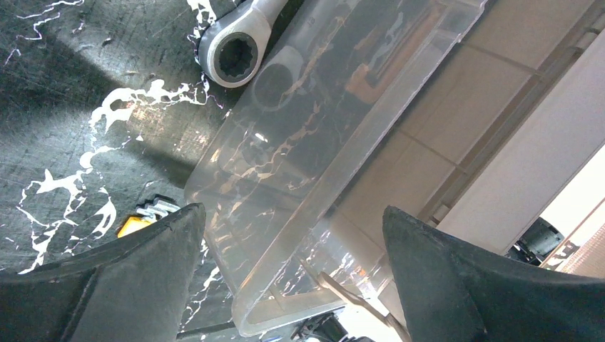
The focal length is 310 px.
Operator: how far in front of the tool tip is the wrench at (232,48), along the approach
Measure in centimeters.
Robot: about 8.4 centimeters
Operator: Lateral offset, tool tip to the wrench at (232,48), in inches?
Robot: left: 1.4 inches
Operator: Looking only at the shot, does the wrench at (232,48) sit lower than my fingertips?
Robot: no
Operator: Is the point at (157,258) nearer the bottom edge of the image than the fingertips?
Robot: yes
